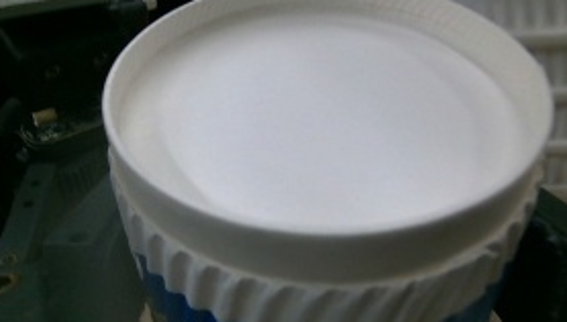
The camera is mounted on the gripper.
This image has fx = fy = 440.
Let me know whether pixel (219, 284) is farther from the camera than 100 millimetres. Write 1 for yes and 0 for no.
0
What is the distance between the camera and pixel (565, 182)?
120 millimetres
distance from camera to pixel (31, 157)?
162 millimetres
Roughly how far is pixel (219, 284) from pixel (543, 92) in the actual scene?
53 millimetres
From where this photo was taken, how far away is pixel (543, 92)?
65 millimetres
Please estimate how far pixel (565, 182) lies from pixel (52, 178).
160 millimetres
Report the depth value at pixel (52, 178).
153 millimetres
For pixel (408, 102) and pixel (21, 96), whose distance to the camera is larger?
pixel (21, 96)
